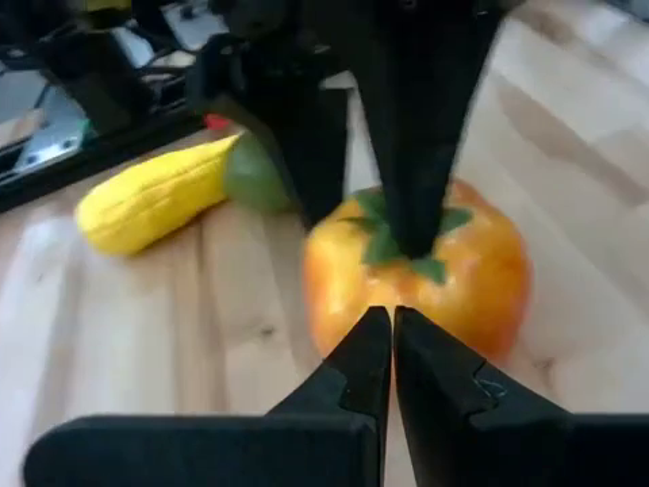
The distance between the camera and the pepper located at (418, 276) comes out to 5.0 inches.
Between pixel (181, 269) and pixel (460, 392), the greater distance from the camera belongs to pixel (181, 269).
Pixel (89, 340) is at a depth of 9.4 inches.
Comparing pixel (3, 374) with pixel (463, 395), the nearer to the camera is pixel (463, 395).
